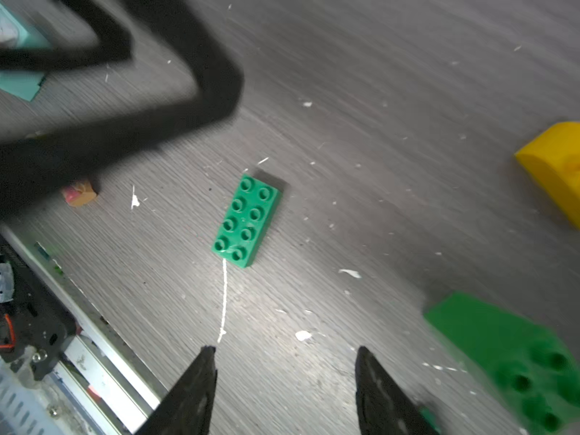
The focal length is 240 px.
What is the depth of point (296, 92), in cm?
20.4
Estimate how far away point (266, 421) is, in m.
0.194
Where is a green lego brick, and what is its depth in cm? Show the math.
Position in the image: (256, 197)
Edge pixels: (229, 261), (263, 183)
Apparent size = sqrt((263 - 229)^2 + (261 - 183)^2) = 85 px
Physical size ≈ 6.1 cm
Depth = focal length * physical size / apparent size = 240 * 6.1 / 85 = 17.2 cm
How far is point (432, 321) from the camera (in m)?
0.162
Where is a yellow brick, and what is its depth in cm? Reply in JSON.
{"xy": [571, 159], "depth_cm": 14.9}
